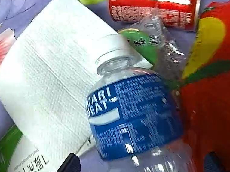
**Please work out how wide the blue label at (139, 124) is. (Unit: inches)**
Approx. 2.2 in

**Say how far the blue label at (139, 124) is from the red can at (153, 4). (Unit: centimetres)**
Approx. 11.7 cm

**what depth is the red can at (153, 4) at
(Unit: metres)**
Approx. 0.153 m

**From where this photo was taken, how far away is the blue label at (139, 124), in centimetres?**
Approx. 10.4 cm

